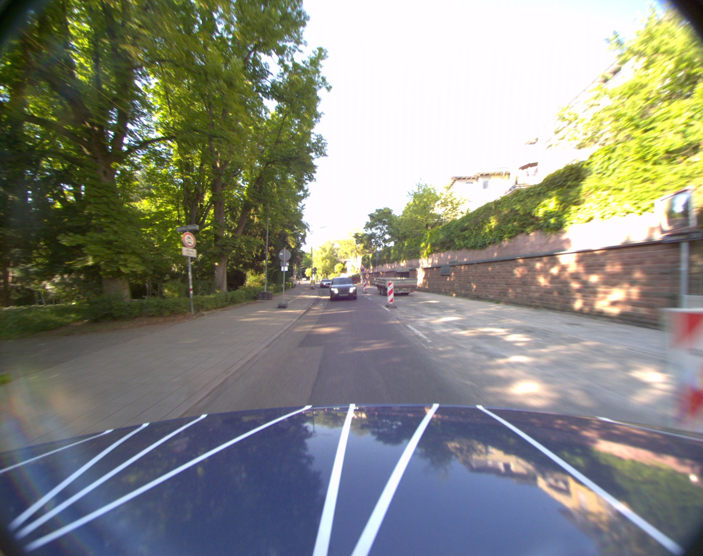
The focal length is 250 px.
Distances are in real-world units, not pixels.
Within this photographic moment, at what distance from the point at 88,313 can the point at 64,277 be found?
8.41ft

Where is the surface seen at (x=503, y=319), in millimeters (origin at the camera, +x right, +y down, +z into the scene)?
(5563, 1413, 9101)

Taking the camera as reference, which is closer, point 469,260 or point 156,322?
point 156,322

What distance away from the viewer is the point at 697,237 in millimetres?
5558

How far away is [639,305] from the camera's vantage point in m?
6.89

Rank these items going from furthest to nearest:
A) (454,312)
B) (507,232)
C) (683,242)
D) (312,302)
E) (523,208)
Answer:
(312,302) > (507,232) > (523,208) > (454,312) > (683,242)

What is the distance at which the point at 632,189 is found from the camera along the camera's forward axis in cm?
756

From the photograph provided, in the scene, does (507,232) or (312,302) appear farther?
(312,302)

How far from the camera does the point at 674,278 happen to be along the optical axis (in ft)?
20.2

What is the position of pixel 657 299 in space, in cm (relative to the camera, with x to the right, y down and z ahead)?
(795, 48, 644)

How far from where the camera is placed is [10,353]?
22.0 feet

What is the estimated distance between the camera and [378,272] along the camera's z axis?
136 ft

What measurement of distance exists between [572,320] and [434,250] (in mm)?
14926

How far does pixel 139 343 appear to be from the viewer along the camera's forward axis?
243 inches

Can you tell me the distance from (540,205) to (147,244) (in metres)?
17.6

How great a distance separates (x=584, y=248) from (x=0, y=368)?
1658 centimetres

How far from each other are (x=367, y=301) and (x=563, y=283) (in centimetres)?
980

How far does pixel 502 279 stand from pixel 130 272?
16993 millimetres

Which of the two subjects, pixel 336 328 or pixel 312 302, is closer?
pixel 336 328

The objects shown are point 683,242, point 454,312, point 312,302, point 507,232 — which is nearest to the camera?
point 683,242

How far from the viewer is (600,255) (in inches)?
313

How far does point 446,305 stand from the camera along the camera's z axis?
13324 millimetres

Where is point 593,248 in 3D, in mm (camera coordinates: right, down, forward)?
(8582, -1145, 8802)
